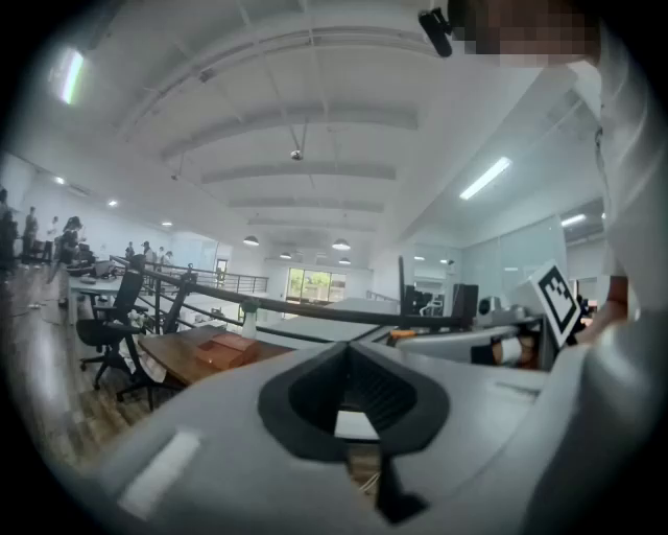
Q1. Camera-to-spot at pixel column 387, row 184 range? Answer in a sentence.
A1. The depth of the spot at pixel column 387, row 184 is 12 ft.

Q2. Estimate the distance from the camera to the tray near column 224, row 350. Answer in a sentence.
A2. The scene depth at the tray near column 224, row 350 is 2 ft.

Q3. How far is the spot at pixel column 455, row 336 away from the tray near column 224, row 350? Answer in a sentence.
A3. The distance from the spot at pixel column 455, row 336 to the tray near column 224, row 350 is 3 ft.

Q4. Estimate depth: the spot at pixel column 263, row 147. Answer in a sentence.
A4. In camera coordinates, the spot at pixel column 263, row 147 has a depth of 9 ft.

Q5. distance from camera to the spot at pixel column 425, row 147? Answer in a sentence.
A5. The range from the camera to the spot at pixel column 425, row 147 is 5 ft.

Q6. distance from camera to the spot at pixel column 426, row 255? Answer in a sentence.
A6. From the look of it, the spot at pixel column 426, row 255 is 12 ft from the camera.

